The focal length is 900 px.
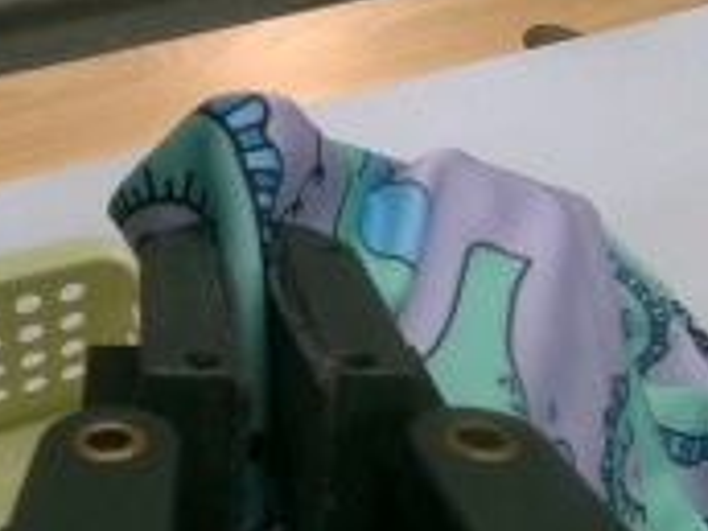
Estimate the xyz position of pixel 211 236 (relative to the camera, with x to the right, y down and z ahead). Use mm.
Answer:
(-17, -3, 108)

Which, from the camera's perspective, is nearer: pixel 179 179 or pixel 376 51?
pixel 179 179

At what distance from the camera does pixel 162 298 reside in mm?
89

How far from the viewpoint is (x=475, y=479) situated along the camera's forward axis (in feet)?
0.232

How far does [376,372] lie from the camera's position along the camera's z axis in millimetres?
80

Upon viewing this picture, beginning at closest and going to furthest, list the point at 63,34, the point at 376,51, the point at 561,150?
the point at 561,150
the point at 376,51
the point at 63,34

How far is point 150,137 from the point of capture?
0.464 metres

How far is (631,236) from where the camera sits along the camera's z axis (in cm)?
47.4

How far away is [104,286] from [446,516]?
24.0 cm

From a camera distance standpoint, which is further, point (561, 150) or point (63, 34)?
point (63, 34)

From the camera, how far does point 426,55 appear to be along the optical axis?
566 mm

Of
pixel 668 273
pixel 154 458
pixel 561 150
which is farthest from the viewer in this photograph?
pixel 561 150

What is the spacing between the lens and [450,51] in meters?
0.574

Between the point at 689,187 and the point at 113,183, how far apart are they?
297mm

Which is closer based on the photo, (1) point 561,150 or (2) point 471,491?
(2) point 471,491

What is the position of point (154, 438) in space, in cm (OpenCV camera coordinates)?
(-1.6, 1.4, 7.0)

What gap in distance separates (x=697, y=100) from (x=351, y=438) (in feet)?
1.731

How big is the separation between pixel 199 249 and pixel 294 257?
0.012 m

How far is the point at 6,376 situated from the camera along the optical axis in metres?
0.299

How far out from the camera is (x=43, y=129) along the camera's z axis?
449 mm

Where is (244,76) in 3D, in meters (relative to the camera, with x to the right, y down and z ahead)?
(-0.064, -0.109, 0.514)

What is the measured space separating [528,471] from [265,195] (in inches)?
1.89

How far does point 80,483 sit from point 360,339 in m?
0.031
